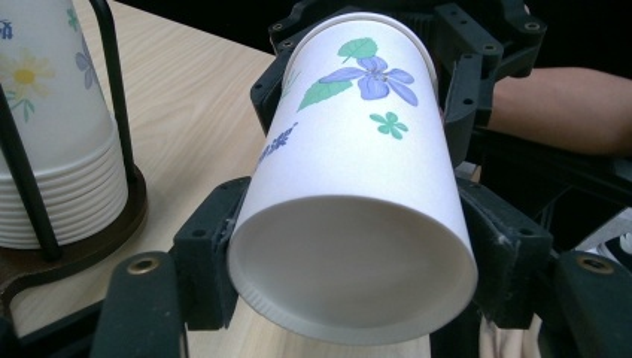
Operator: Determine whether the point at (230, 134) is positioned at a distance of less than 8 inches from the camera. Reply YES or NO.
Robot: NO
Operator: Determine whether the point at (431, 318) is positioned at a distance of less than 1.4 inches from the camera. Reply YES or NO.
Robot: NO
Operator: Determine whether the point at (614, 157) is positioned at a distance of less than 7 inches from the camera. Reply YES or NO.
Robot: NO
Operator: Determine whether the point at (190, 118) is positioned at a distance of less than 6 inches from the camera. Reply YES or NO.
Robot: NO
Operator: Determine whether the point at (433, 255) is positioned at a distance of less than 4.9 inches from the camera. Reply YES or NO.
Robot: YES
